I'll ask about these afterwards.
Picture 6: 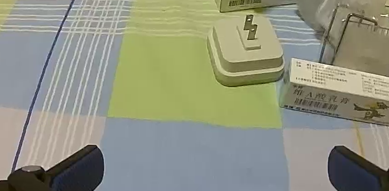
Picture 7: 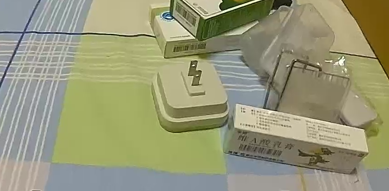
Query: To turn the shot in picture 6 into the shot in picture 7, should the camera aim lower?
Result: No.
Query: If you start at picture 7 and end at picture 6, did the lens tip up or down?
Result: Down.
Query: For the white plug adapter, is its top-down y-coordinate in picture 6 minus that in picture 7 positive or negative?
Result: Negative.
